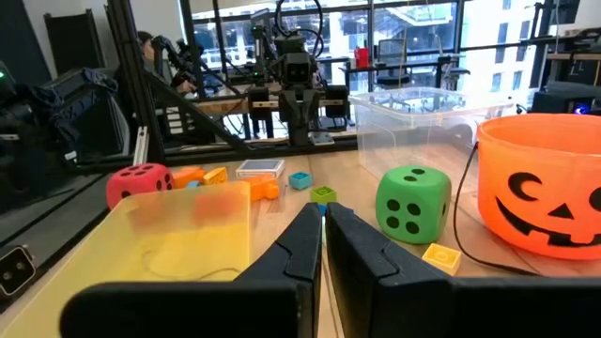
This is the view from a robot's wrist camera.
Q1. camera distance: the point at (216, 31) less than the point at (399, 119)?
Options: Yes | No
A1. No

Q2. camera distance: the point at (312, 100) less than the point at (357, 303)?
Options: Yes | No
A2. No

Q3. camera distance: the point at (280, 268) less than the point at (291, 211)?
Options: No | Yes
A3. Yes

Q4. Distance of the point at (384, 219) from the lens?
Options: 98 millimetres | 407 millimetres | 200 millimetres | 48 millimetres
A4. 407 millimetres

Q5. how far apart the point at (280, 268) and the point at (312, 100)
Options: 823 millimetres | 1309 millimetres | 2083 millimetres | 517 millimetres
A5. 517 millimetres

